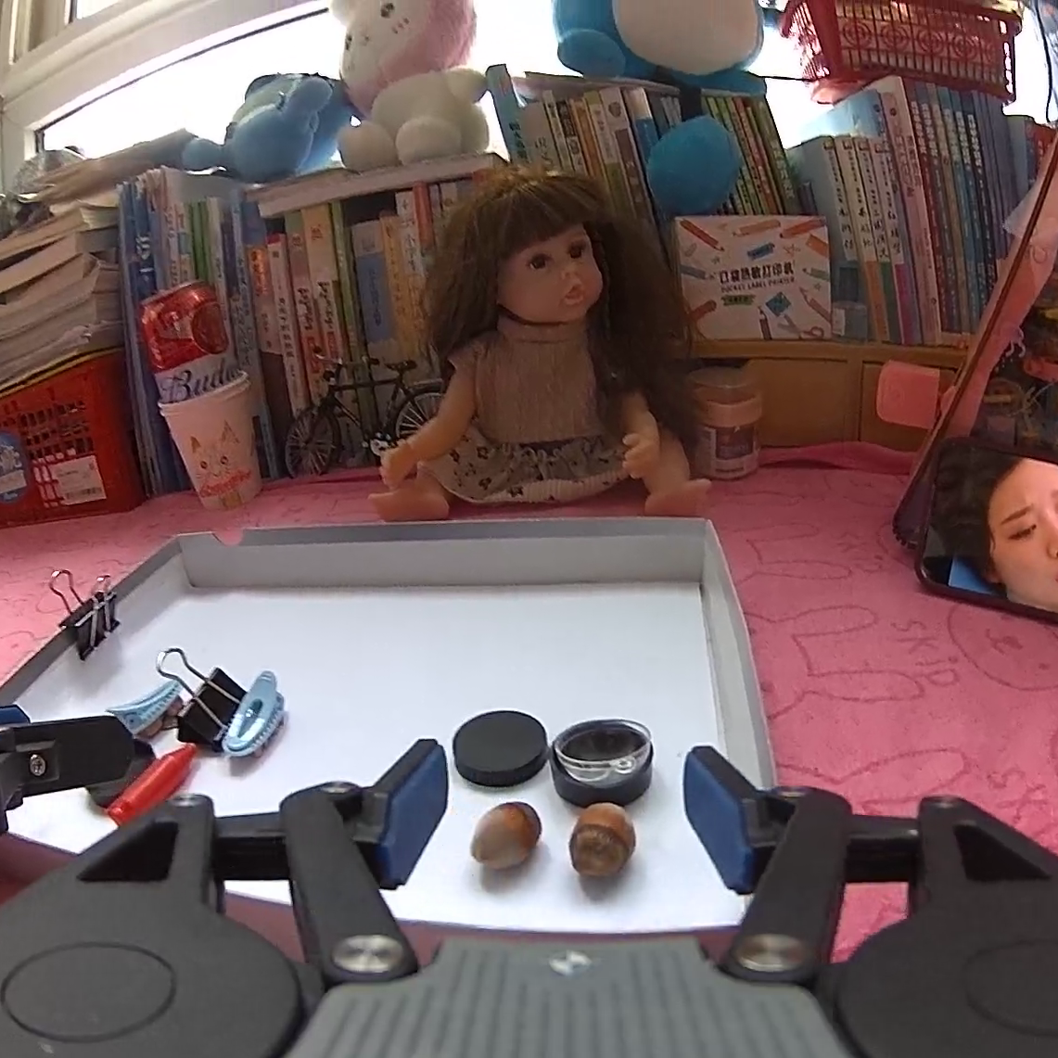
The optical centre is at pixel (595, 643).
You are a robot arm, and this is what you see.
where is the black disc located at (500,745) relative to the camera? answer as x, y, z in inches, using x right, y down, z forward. (-1.0, 2.1, 9.3)
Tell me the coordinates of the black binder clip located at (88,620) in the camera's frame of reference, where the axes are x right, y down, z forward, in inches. (-9.3, 0.6, 11.0)
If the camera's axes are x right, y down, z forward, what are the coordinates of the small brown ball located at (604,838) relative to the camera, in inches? (0.3, 2.7, 7.3)
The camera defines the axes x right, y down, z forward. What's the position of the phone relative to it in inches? (9.2, -1.1, 11.3)
